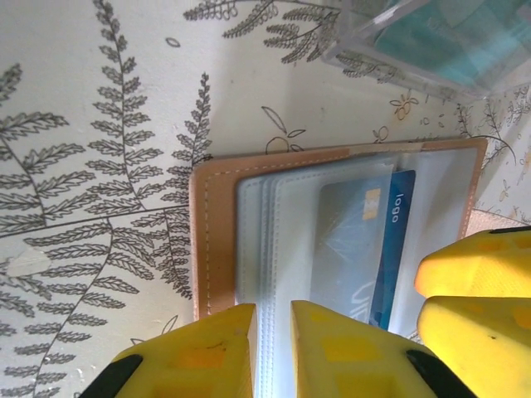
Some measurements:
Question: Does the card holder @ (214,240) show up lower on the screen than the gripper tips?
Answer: No.

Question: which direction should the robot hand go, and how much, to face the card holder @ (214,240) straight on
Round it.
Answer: Left: 0.02 m and up: 0.02 m.

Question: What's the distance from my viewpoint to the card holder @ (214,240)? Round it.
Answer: 0.09 m.

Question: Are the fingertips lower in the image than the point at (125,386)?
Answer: No.

